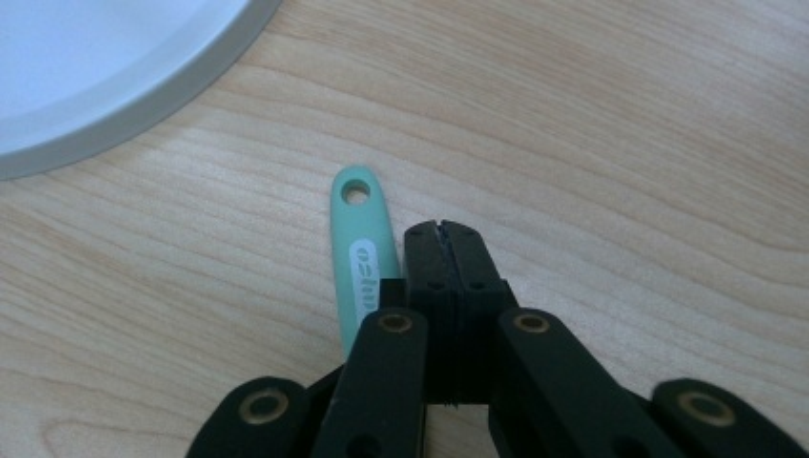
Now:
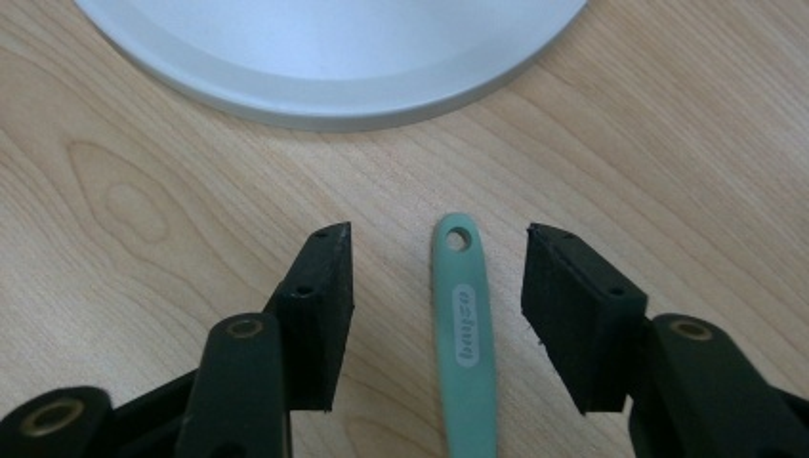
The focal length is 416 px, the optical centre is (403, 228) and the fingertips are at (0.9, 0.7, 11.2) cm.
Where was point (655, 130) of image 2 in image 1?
[406, 51]
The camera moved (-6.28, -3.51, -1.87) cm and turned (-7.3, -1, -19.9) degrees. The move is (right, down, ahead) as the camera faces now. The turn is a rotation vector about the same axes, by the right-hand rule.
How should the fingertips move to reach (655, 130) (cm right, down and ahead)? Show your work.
In image 1: (406, 51)
Lens distortion: small
Corrected for the turn = (406, 51) rotated by (7.3, 1, 19.9) degrees = (487, -1)
Shift in x = 487 - 655 = -168 px
Pixels from centre = 487 - 403 = 84 px
Depth = (focal length * move right - pixels from centre * move ahead) / shift = (416 * (-6.28) - 84 * (-1.87)) / (-168) = (-2612.48 - (-157.08)) / (-168) = -2455.4 / (-168) = 14.6 cm
Right of the camera = (x - centre x) * depth / focal length = (655 - 403) * 14.6 / 416 = 8.8 cm
Down from the camera = (y - centre y) * depth / focal length = (130 - 228) * 14.6 / 416 = -3.4 cm
From the fingertips = (right, down, depth) - fingertips = (8.8, -3.4, 14.6) - (0.9, 0.7, 11.2) = (7.9, -4.1, 3.4) cm
Between the fingers? no
